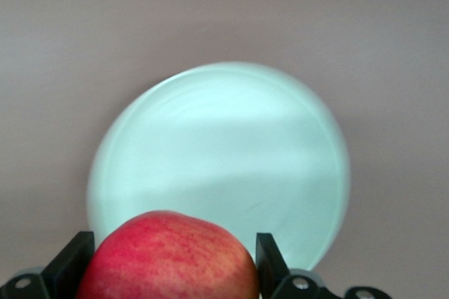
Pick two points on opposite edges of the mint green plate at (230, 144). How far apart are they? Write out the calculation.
Actual size ≈ 24.2 cm
Opposite edges: (101, 144), (348, 175)
Size in pixels = √((348 - 101)² + (175 - 144)²) = 249 px
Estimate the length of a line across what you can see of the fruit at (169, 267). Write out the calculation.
Actual size ≈ 6.7 cm
Opposite edges: (88, 267), (254, 267)
Size in pixels = 254 - 88 = 166 px
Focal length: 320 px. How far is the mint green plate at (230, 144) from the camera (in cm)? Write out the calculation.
Distance = focal length × actual size / size in pixels = 320 × 24.2 / 249 = 31.1 cm
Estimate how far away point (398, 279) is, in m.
0.344
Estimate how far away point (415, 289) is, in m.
0.348
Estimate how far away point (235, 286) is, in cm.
11.7
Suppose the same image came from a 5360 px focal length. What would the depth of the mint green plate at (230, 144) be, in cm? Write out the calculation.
Distance = focal length × actual size / size in pixels = 5360 × 24.2 / 249 = 520.9 cm
